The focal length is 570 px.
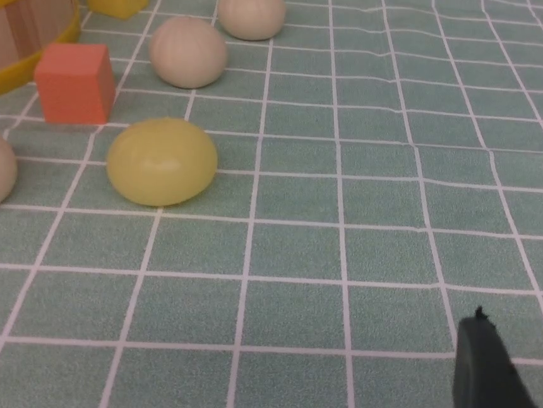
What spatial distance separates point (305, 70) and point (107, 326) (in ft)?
0.817

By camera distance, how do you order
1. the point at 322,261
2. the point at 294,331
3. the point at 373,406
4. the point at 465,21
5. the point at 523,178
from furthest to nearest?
the point at 465,21
the point at 523,178
the point at 322,261
the point at 294,331
the point at 373,406

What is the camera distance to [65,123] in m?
0.369

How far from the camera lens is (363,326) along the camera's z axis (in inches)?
10.23

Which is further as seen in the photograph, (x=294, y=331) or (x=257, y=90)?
(x=257, y=90)

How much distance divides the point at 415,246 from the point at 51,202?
0.195 m

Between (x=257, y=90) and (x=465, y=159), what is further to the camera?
(x=257, y=90)

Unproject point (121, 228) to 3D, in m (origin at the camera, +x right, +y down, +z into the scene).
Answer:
(-0.077, 0.013, 0.303)

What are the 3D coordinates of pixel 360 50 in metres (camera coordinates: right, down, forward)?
(0.070, -0.121, 0.454)

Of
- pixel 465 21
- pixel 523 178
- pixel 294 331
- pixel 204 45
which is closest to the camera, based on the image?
pixel 294 331

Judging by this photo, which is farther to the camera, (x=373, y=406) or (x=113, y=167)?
(x=113, y=167)

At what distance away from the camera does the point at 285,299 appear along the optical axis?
10.65 inches

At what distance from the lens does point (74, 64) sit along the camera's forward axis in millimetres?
351

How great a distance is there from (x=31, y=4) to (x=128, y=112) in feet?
0.302

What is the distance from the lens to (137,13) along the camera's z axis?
48.5 cm

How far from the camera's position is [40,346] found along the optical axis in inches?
9.87

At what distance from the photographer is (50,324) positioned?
0.850ft

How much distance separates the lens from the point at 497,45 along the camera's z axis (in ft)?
1.543

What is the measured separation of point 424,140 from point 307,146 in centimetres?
7.8

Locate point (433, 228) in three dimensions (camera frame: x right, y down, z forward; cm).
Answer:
(8.9, 1.3, 30.8)

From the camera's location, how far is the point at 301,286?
27.7cm

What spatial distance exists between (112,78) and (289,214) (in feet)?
0.516

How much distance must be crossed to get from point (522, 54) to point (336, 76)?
0.535 feet
